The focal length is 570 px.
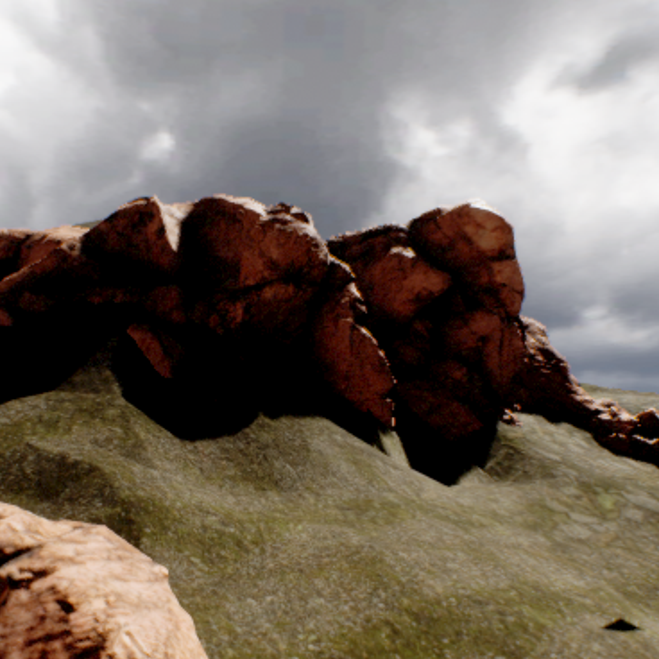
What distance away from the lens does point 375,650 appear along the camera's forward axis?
6.98m

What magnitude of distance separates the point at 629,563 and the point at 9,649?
43.5 feet

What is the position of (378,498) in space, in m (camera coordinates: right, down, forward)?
(1.01, 3.61, 11.85)

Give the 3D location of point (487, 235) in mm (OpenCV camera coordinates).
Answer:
(5834, -3322, 23485)

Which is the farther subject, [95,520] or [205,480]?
[205,480]

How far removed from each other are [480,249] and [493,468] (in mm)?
9026

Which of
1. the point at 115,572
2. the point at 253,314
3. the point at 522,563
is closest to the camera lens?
the point at 115,572

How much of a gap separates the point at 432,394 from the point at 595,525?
21.8ft

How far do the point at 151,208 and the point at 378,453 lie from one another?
848cm

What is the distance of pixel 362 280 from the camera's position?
23.7 m

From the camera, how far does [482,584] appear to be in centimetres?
920

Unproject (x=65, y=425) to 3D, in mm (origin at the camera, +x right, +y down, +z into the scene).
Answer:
(-4972, 1806, 10100)

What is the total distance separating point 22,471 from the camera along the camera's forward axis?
28.4 ft

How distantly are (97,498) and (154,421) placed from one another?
9.25 ft

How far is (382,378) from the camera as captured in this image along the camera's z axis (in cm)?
1610

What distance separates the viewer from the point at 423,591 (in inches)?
331

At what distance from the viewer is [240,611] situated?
6.92 meters

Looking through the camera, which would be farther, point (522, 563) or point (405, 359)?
point (405, 359)

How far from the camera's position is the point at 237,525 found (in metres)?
8.95

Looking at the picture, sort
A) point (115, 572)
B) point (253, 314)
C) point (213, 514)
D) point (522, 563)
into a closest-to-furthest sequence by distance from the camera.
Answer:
point (115, 572)
point (213, 514)
point (522, 563)
point (253, 314)

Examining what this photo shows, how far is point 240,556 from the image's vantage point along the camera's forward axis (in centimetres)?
832

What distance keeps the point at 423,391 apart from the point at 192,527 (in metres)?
13.0

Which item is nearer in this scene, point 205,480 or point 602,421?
point 205,480
